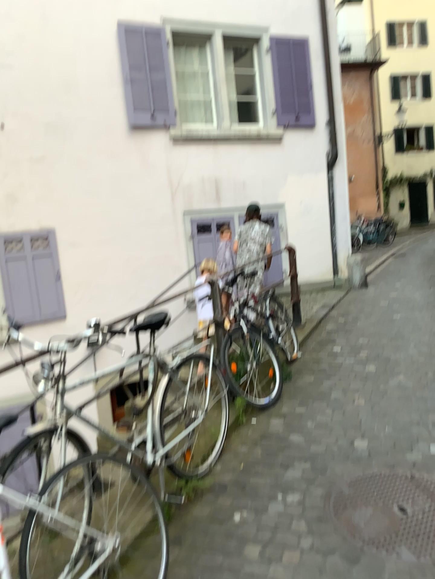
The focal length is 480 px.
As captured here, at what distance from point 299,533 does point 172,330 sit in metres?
1.19

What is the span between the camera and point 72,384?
203cm

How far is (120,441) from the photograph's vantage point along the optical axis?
2154 mm

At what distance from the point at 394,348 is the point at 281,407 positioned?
1.57 metres

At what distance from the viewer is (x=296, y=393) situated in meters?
3.86

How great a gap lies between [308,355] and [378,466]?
82.1 inches

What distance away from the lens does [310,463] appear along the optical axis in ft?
9.10

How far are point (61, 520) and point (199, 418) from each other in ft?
3.99

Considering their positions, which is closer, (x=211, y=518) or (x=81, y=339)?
(x=81, y=339)

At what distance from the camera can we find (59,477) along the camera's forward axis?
1757 millimetres

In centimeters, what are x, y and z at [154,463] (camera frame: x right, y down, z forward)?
(-32, 89, 242)

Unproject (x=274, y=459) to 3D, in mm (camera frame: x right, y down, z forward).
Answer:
(332, 1022, 2863)

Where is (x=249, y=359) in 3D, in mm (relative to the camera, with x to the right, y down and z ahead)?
(248, 579, 3869)

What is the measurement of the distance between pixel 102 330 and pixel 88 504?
0.73m

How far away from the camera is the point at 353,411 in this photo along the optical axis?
3.39m

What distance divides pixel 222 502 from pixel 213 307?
1474 millimetres

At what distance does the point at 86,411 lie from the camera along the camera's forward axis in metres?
2.12

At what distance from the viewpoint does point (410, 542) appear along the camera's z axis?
211cm

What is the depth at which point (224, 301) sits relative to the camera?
3.69 metres
